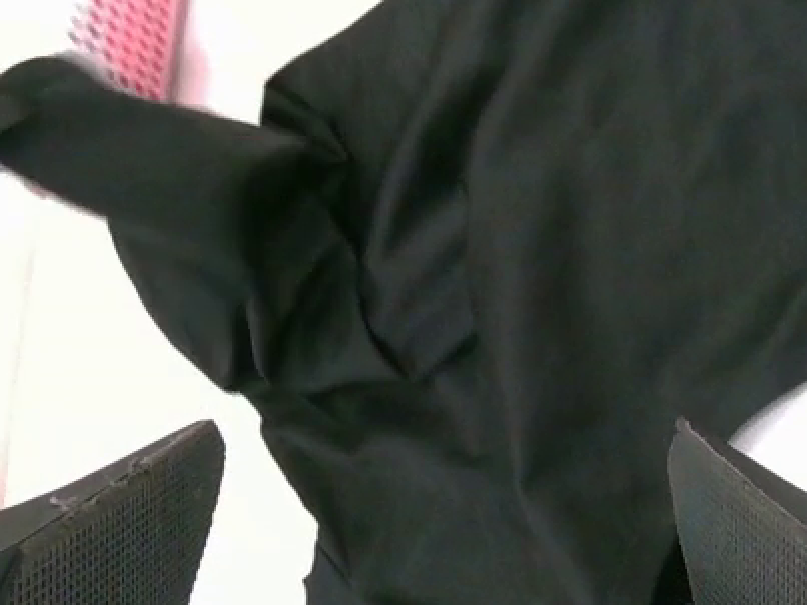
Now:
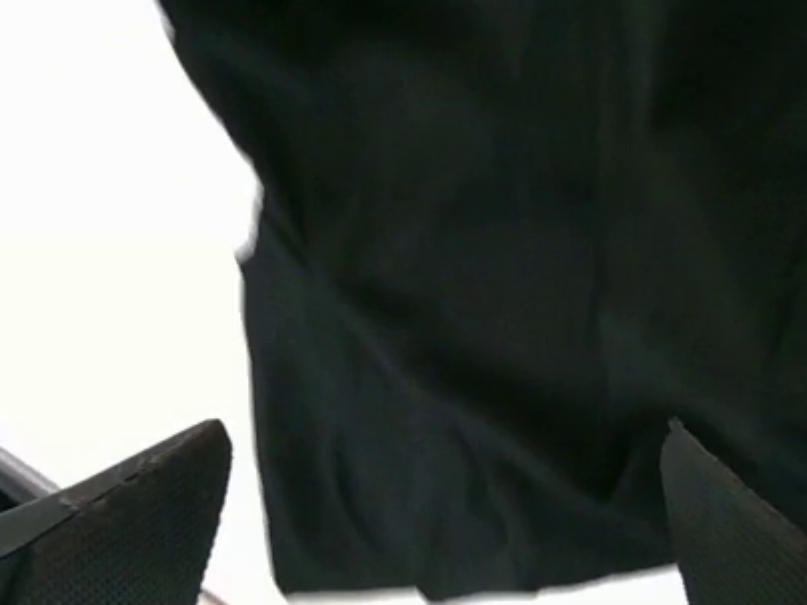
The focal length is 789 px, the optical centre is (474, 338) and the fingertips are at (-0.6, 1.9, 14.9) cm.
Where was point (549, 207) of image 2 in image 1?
[498, 535]
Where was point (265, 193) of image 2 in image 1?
[321, 531]
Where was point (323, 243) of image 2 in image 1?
[359, 567]
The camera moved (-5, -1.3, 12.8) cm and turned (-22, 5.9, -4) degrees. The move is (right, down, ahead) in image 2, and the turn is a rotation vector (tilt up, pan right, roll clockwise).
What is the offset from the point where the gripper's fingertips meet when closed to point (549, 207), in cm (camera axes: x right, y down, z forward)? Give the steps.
In image 1: (498, 535)
Lens distortion: small
Without the rotation = (498, 535) rotated by (22, -5.9, 4) degrees = (413, 226)
Disparity in x = 413 - 549 = -136 px
Pixels from centre = 413 - 474 = -61 px
Depth = (focal length * move right - pixels from centre * move ahead) / disparity = (789 * (-5) - (-61) * 12.8) / (-136) = (-3945 - (-780.8)) / (-136) = -3164.2 / (-136) = 23.3 cm
Right of the camera = (x - centre x) * depth / focal length = (549 - 474) * 23.3 / 789 = 2.2 cm
Down from the camera = (y - centre y) * depth / focal length = (207 - 338) * 23.3 / 789 = -3.9 cm
From the fingertips = (right, down, depth) - fingertips = (2.2, -3.9, 23.3) - (-0.6, 1.9, 14.9) = (2.8, -5.8, 8.4) cm
If I closed now, would that point be between the fingertips? no
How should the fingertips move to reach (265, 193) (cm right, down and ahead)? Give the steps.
In image 1: (321, 531)
Lens distortion: small
Without the rotation = (321, 531) rotated by (22, -5.9, 4) degrees = (234, 210)
Disparity in x = 234 - 265 = -31 px
Pixels from centre = 234 - 474 = -240 px
Depth = (focal length * move right - pixels from centre * move ahead) / disparity = (789 * (-5) - (-240) * 12.8) / (-31) = (-3945 - (-3072)) / (-31) = -873 / (-31) = 28.2 cm
Right of the camera = (x - centre x) * depth / focal length = (265 - 474) * 28.2 / 789 = -7.5 cm
Down from the camera = (y - centre y) * depth / focal length = (193 - 338) * 28.2 / 789 = -5.2 cm
From the fingertips = (right, down, depth) - fingertips = (-7.5, -5.2, 28.2) - (-0.6, 1.9, 14.9) = (-6.9, -7.1, 13.3) cm
If I closed now, would that point be between the fingertips? no
